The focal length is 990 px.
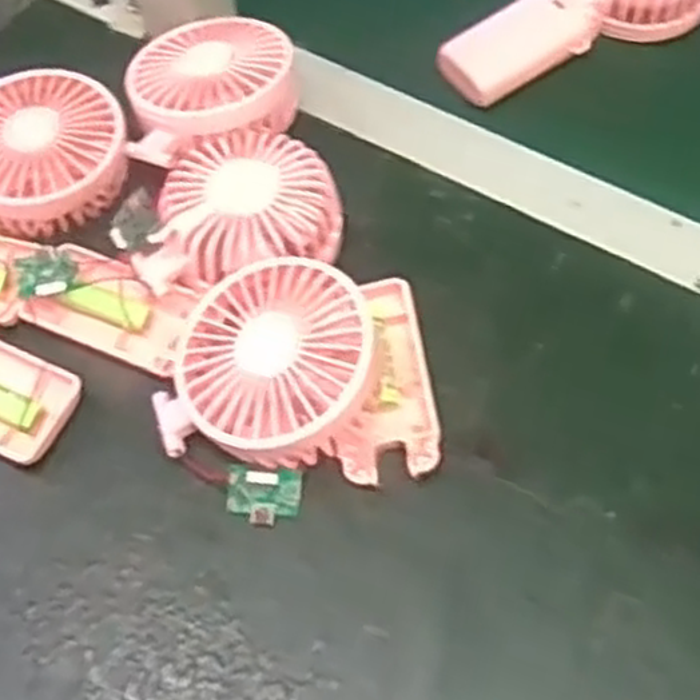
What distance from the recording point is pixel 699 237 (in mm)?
511

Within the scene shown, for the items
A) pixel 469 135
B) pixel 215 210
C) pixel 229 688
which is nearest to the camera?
pixel 229 688

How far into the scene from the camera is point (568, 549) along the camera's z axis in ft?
1.433

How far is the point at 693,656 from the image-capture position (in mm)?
417

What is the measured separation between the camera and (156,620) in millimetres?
423

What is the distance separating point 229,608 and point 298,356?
0.106 m

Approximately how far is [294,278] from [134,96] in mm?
150

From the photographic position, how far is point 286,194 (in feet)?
1.534

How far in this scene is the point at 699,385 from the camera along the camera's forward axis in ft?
1.546

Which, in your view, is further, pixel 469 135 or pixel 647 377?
pixel 469 135

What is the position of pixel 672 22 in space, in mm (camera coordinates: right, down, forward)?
(192, -194, 571)

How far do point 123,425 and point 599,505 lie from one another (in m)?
0.210

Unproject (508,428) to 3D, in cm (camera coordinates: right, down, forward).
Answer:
(7.1, 3.4, 46.1)

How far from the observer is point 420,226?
51.1 cm

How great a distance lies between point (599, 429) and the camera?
0.463m

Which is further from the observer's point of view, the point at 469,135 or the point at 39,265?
the point at 469,135

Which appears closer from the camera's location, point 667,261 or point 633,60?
point 667,261

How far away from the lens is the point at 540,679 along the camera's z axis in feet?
1.355

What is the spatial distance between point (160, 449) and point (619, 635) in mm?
203

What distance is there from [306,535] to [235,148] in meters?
0.187

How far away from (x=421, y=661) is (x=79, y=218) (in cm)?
26.7

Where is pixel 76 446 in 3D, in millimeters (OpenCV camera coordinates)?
(-121, 41, 445)

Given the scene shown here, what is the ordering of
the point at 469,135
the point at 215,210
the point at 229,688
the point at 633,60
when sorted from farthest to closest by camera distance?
the point at 633,60, the point at 469,135, the point at 215,210, the point at 229,688
